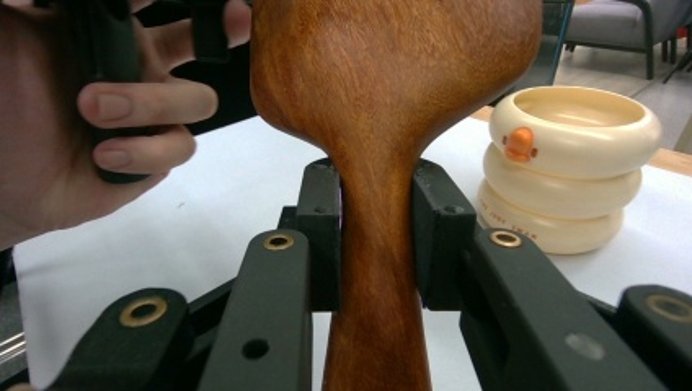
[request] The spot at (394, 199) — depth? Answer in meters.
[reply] 0.095 meters.
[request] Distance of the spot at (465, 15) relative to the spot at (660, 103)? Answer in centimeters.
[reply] 304.3 centimeters.
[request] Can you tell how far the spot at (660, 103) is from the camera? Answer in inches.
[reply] 90.3 inches.
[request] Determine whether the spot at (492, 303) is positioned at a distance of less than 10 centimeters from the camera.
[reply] Yes.
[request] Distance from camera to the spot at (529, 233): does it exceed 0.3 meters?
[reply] No.
